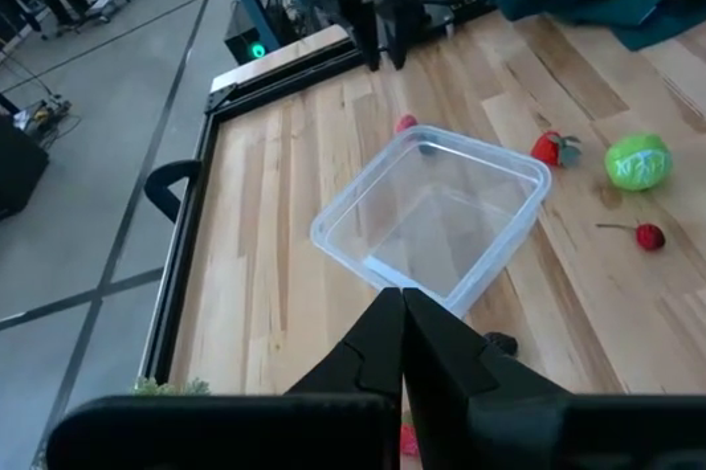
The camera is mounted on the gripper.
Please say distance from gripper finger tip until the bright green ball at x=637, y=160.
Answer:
about 33.8 centimetres
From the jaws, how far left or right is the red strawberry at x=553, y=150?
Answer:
17.0 centimetres right
